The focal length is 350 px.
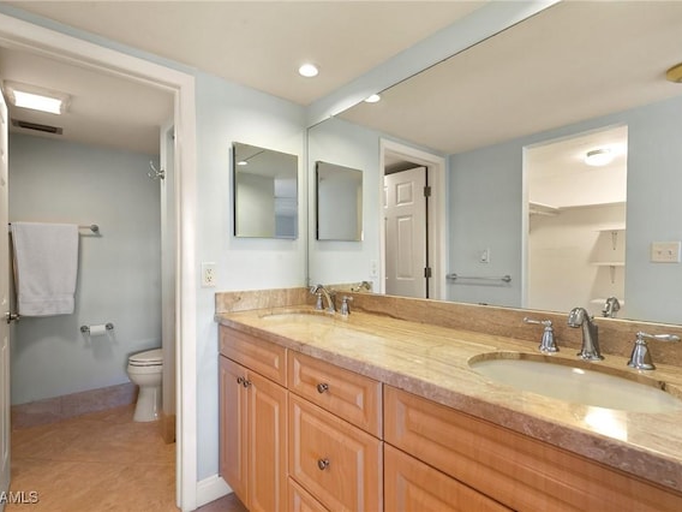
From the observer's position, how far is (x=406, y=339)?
1.25 metres

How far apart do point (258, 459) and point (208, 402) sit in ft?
1.50

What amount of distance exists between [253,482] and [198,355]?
0.62 m

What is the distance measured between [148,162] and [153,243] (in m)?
0.70

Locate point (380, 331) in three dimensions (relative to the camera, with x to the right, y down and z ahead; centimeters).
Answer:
(16, 30, 140)

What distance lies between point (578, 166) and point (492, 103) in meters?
0.45

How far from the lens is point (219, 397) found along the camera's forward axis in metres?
1.77

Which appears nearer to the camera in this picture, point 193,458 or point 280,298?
point 193,458

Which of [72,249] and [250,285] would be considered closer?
[250,285]

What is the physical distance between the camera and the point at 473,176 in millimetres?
1468

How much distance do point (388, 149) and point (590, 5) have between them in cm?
91

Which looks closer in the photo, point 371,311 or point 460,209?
point 460,209

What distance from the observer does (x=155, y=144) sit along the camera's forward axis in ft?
9.15

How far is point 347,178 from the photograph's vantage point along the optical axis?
2.05 meters

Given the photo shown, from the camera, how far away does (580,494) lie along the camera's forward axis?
600mm

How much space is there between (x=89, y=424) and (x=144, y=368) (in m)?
0.57

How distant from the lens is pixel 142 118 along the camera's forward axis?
224cm

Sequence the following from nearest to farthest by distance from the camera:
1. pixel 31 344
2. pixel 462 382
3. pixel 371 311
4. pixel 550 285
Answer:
pixel 462 382 → pixel 550 285 → pixel 371 311 → pixel 31 344

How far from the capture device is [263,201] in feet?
6.46

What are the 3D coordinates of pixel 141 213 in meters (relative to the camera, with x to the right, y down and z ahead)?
(-1.72, -0.37, 2.99)

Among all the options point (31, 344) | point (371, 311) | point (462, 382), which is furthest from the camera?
point (31, 344)

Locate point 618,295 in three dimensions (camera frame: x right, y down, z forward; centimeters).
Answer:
(82, 12, 104)

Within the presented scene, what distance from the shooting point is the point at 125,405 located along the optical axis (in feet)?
9.34
